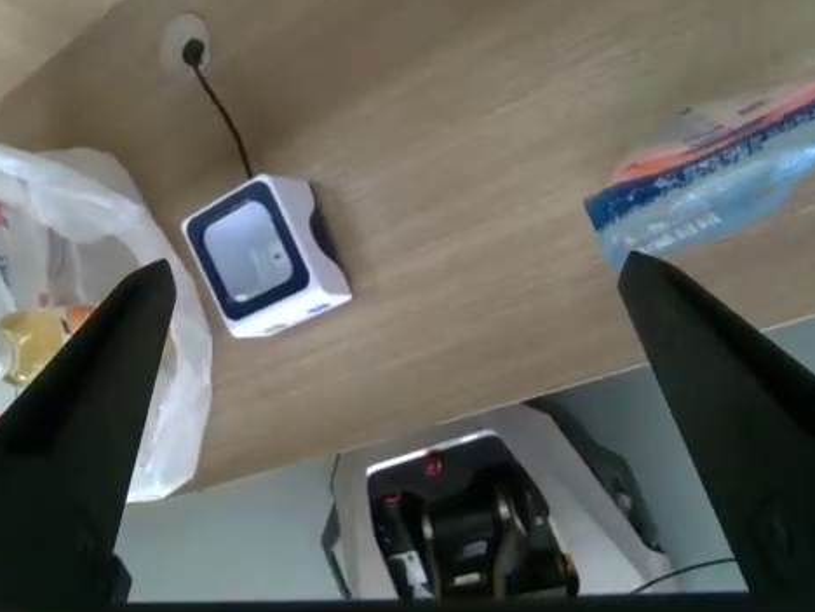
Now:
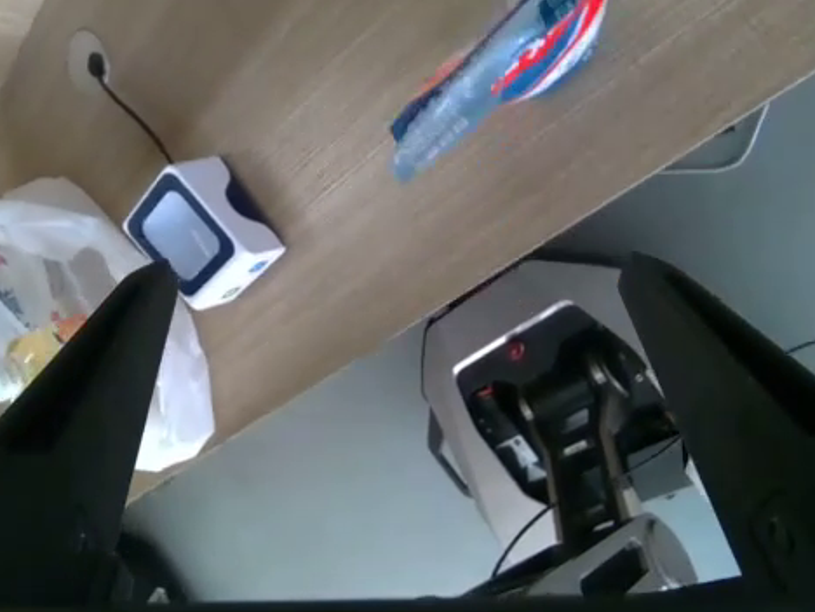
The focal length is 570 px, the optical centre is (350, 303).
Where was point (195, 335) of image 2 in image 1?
[210, 363]
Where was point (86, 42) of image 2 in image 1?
[189, 26]
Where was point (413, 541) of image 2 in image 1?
out of view
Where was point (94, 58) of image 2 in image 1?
[194, 44]
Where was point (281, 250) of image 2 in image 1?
[347, 297]
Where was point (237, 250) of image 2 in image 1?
[311, 284]
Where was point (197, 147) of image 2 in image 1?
[283, 165]
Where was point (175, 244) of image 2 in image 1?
[232, 259]
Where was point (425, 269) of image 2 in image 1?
[506, 359]
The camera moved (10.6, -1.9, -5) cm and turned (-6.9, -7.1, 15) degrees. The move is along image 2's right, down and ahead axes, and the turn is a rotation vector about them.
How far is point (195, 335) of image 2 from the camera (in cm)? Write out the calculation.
Same point in image 1: (210, 363)
Lens distortion: small
With the camera's turn undone = (210, 363) rotated by (6.9, 7.1, -15) degrees = (294, 318)
Parallax in x = 294 - 195 = 99 px
Pixels from centre = 294 - 350 = -56 px
Depth = (focal length · move right - pixels from centre · move ahead) / parallax = (570 · 10.6 - (-56) · (-5)) / 99 = (6042 - 280) / 99 = 5762 / 99 = 58.2 cm
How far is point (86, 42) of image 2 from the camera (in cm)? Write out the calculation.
Same point in image 1: (189, 26)
Lens distortion: small
With the camera's turn undone = (189, 26) rotated by (6.9, 7.1, -15) degrees = (178, -7)
Parallax in x = 178 - 86 = 92 px
Pixels from centre = 178 - 350 = -172 px
Depth = (focal length · move right - pixels from centre · move ahead) / parallax = (570 · 10.6 - (-172) · (-5)) / 92 = (6042 - 860) / 92 = 5182 / 92 = 56.3 cm
